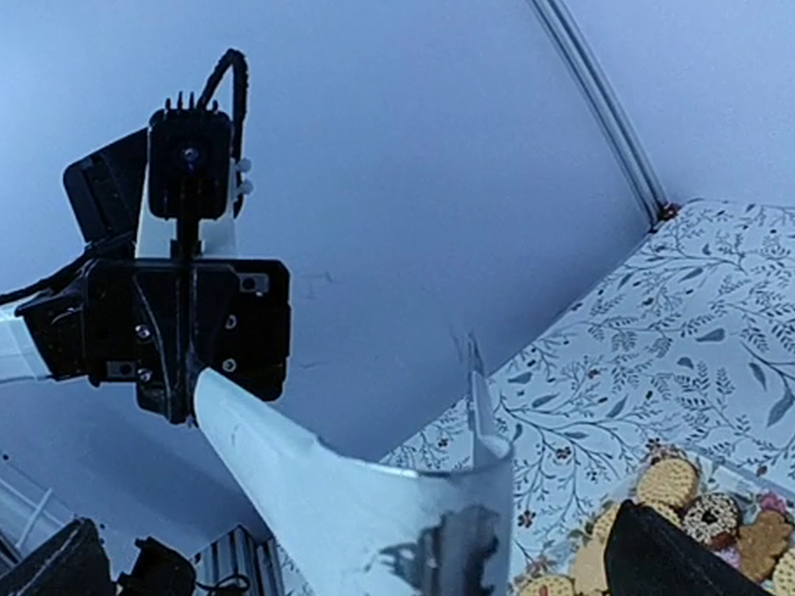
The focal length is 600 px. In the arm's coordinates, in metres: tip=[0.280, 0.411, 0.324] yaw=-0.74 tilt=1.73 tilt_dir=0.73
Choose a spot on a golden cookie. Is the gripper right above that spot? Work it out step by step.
Golden cookie: pixel (669, 484)
Spot straight below the gripper: below the picture
Gap right in the picture ≈ 0.084 m
Gap up in the picture ≈ 0.249 m
Picture right, in the arm's axes = (cos(yaw), sin(yaw)) = (cos(-0.74), sin(-0.74)) = (0.738, -0.674)
Picture up, in the arm's axes = (-sin(yaw), cos(yaw)) = (0.674, 0.738)
Move = gap right × picture right + gap up × picture up = 0.084 × (0.738, -0.674) + 0.249 × (0.674, 0.738) = (0.230, 0.127) m
New position = tip + move = (0.280, 0.411) + (0.230, 0.127) = (0.510, 0.538) m
Distance to move = √(0.230² + 0.127²) = 0.263 m
Lined up (within 0.02 m)? 0.263 ≥ 0.02, so no
